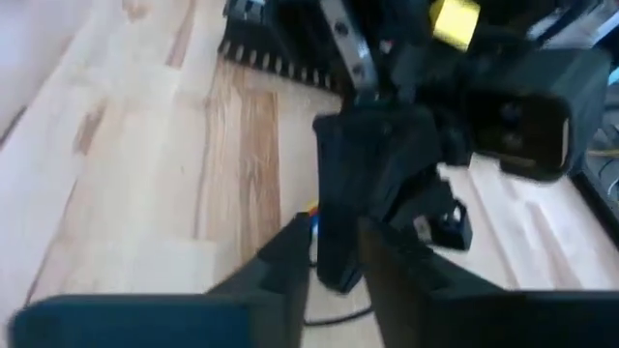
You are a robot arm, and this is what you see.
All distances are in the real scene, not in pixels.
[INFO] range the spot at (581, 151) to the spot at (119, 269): 241 mm
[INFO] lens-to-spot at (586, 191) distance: 411 mm
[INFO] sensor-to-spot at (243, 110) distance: 289 mm
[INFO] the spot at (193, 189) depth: 227 mm
